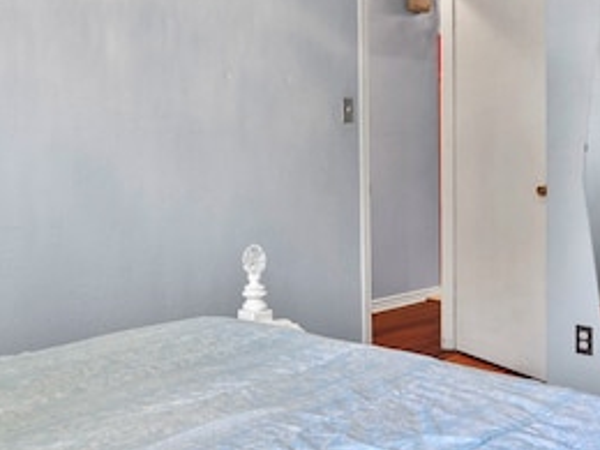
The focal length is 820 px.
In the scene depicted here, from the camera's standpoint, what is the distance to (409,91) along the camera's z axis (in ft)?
18.0

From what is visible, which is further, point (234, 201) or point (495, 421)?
point (234, 201)

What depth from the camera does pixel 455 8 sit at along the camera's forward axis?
430cm

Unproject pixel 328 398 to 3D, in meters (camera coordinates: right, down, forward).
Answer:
(0.06, 0.33, 1.63)

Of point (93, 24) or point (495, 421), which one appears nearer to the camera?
point (495, 421)

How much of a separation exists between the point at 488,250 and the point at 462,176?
409 millimetres

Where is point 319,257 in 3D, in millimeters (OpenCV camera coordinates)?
(89, 138, 3783)

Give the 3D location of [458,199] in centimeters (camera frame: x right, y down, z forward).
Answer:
(84, -14, 436)

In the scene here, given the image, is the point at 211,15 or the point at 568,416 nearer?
the point at 568,416

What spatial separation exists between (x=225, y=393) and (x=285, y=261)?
1967mm

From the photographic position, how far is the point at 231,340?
2.10m

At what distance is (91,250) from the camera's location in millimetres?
2942

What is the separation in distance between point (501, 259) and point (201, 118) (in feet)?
5.74

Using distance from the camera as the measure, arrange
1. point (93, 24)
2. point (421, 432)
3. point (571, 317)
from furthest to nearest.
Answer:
point (571, 317) → point (93, 24) → point (421, 432)

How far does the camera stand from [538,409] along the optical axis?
4.97 ft

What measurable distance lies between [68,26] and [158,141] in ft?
1.85

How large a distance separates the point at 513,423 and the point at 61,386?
35.5 inches

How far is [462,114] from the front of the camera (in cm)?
429

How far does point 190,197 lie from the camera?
3252mm

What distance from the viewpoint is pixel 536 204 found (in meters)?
3.90

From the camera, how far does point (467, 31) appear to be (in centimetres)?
423

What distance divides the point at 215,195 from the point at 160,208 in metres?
0.28

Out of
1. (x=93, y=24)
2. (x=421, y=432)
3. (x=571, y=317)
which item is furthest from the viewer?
(x=571, y=317)
